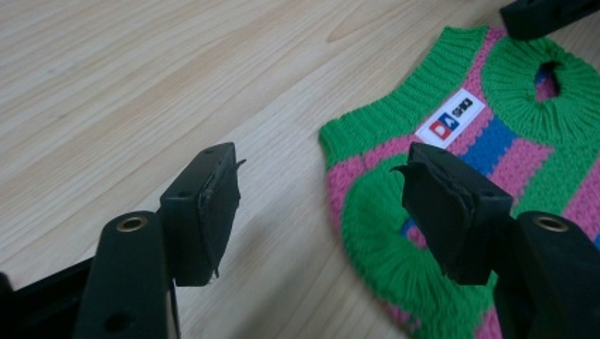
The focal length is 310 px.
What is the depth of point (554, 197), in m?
0.127
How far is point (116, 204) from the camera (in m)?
0.123
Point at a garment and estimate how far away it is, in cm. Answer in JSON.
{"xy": [528, 143], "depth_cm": 14.1}
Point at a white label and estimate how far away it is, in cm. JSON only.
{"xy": [459, 110], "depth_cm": 14.8}
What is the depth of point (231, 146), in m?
0.103
